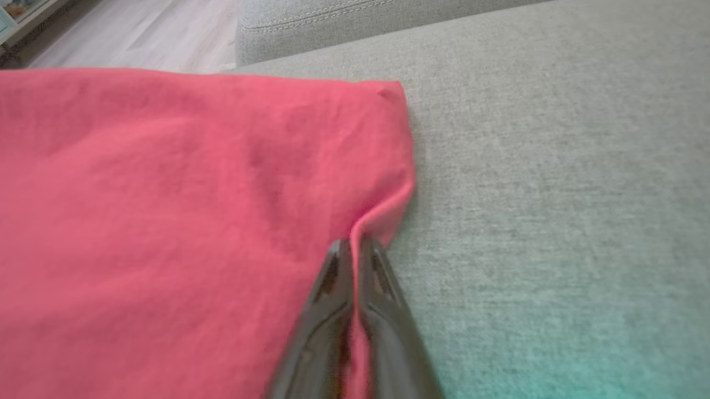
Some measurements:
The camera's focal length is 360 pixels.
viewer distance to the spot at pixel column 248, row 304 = 8.6 cm
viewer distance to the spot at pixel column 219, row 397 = 7.3 cm
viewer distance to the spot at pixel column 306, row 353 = 6.6 cm
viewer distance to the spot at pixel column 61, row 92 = 12.3 cm
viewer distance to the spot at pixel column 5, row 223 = 10.3 cm
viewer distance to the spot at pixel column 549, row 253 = 9.4 cm
